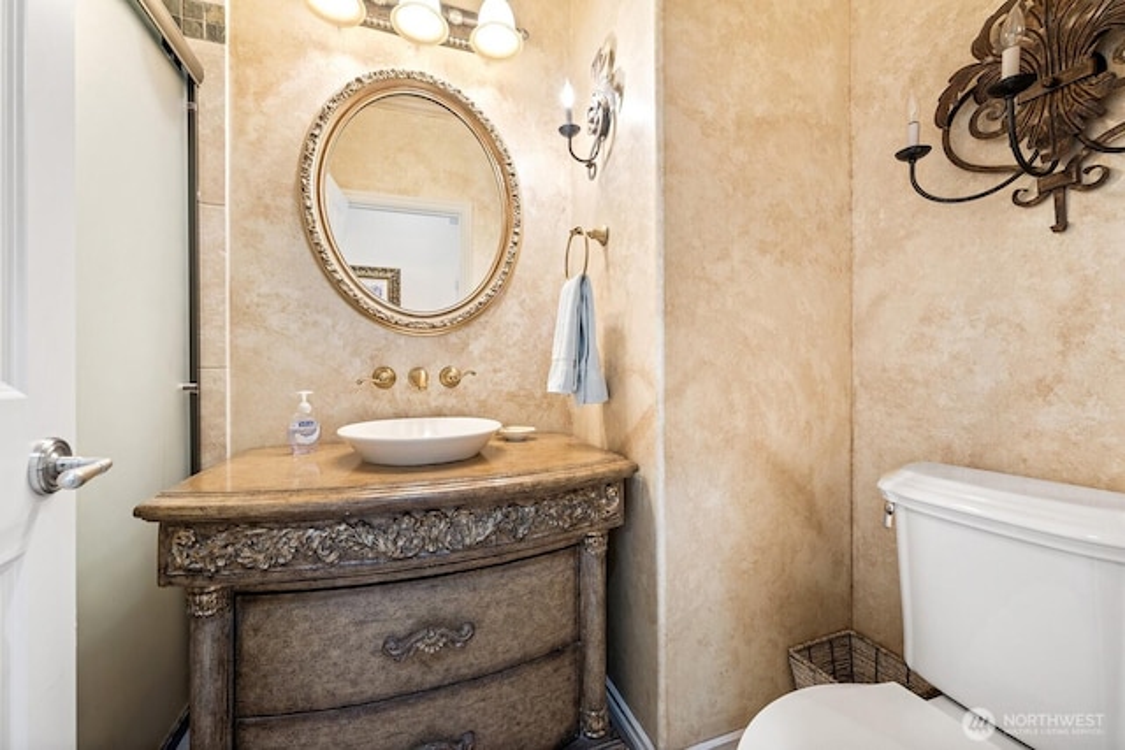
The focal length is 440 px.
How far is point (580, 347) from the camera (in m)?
1.34
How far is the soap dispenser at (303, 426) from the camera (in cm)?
127.2
